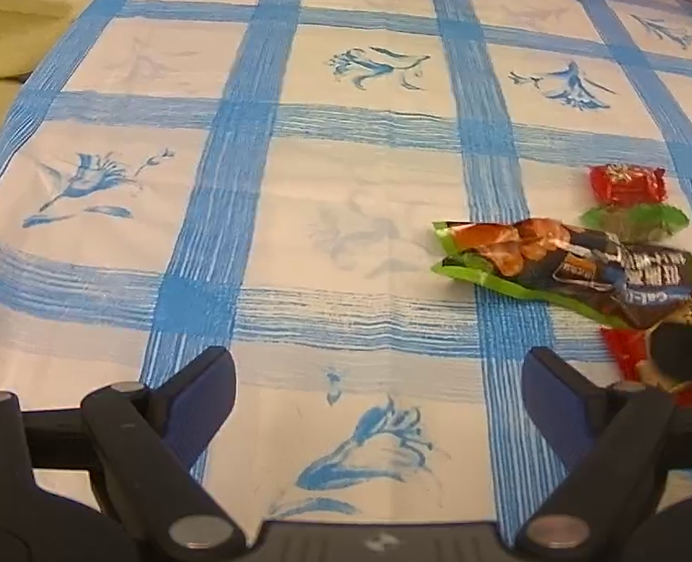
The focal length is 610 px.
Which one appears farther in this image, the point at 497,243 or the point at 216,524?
the point at 497,243

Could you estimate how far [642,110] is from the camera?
31.7 centimetres

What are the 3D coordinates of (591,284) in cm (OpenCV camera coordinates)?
(9.0, 0.3, 21.1)

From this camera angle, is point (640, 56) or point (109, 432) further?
point (640, 56)

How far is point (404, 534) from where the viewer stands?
0.209 ft

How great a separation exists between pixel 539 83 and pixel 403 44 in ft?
0.274

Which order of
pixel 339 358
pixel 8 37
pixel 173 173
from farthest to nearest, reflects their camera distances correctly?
pixel 8 37 > pixel 173 173 > pixel 339 358

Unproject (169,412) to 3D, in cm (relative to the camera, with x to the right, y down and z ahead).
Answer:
(-3.1, 2.4, 10.4)

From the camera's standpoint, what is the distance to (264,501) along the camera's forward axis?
17.4 centimetres

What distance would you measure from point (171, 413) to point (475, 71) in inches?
11.10

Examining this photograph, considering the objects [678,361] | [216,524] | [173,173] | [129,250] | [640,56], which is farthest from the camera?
[640,56]

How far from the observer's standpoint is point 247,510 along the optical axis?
0.172 m

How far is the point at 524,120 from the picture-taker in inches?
11.79

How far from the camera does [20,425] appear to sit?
0.274 feet

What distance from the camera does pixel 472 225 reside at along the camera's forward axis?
23.1 cm

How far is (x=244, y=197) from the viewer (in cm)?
25.1

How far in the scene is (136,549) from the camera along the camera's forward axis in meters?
0.060

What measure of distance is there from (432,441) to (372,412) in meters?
0.021

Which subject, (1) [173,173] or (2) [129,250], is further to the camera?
(1) [173,173]

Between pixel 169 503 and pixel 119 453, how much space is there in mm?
15

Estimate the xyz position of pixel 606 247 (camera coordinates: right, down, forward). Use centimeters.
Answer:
(9.9, -1.1, 21.8)

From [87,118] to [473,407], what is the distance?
8.74 inches
